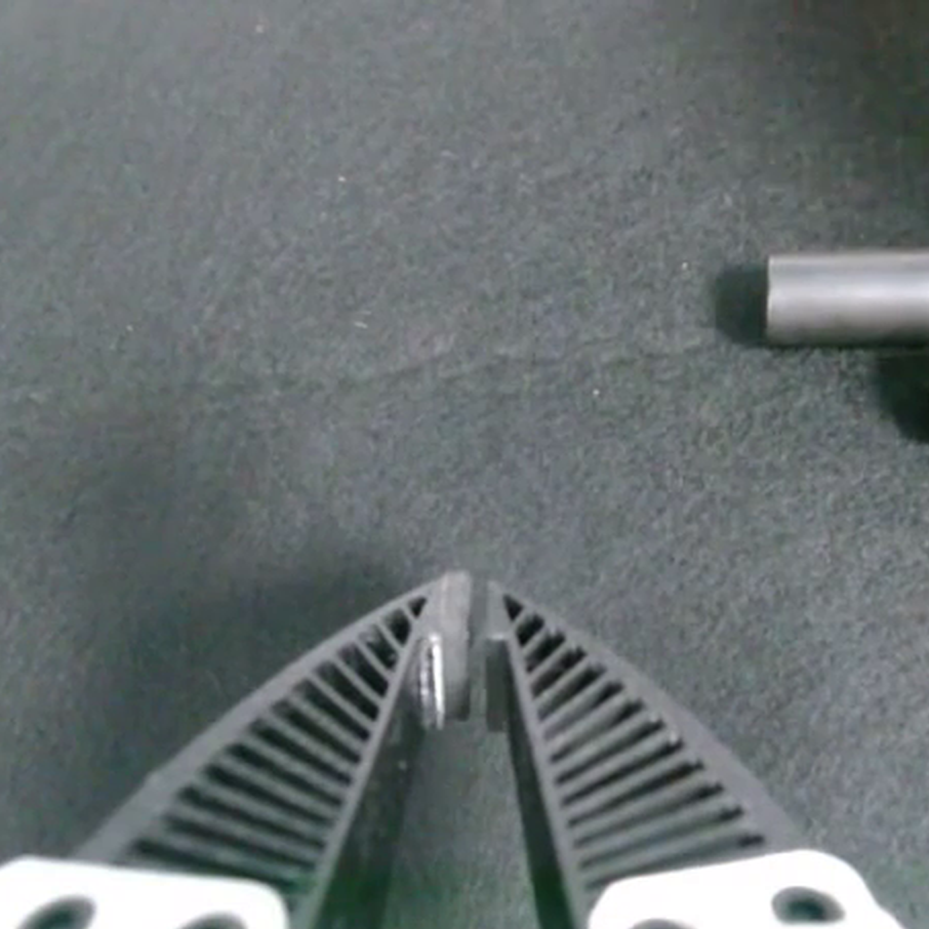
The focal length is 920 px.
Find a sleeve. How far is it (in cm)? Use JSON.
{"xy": [864, 298], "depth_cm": 17.0}
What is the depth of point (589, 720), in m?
0.10
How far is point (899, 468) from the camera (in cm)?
17.0
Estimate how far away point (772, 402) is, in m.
0.18
